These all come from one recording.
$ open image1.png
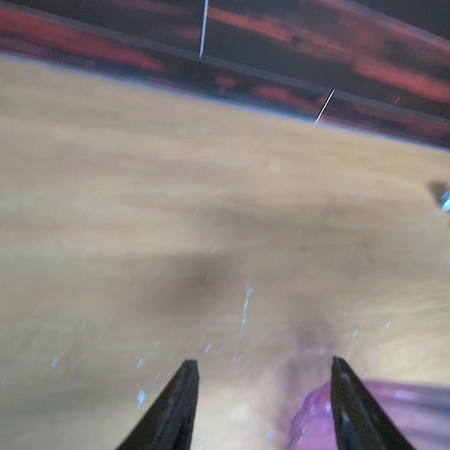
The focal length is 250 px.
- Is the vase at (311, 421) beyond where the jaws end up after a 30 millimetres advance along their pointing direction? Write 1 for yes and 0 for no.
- 1
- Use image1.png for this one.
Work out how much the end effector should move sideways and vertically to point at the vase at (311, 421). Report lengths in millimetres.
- 42 millimetres right / 134 millimetres down.
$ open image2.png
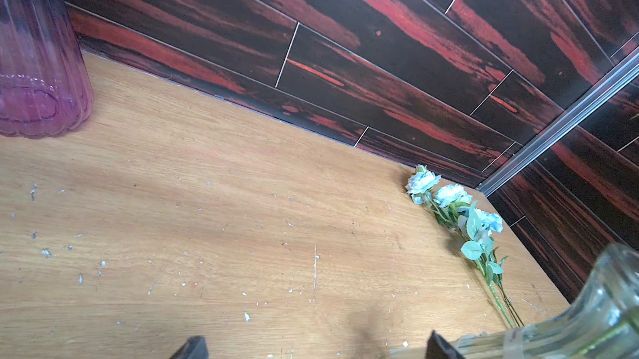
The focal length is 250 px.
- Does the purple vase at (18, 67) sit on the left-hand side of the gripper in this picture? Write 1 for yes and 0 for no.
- 1
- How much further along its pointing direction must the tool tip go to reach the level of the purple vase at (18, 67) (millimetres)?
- About 181 millimetres.
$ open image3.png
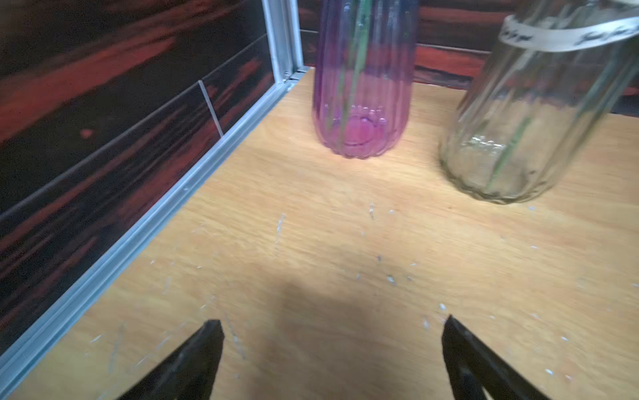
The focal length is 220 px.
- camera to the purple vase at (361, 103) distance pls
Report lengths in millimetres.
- About 210 millimetres.
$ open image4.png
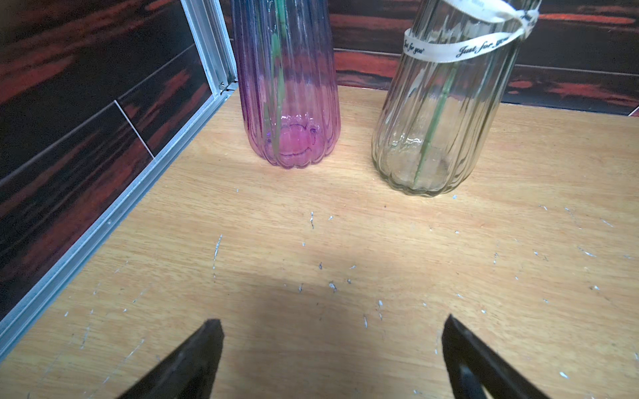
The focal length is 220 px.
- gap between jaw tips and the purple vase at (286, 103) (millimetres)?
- About 179 millimetres.
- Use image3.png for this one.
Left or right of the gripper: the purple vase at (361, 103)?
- Right.
